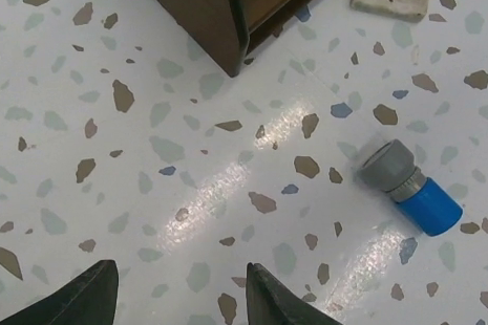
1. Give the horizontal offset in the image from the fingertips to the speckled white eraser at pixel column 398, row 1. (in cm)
15.3 cm to the right
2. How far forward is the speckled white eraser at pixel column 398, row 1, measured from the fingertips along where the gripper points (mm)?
roughly 227 mm
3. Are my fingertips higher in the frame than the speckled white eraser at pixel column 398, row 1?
no
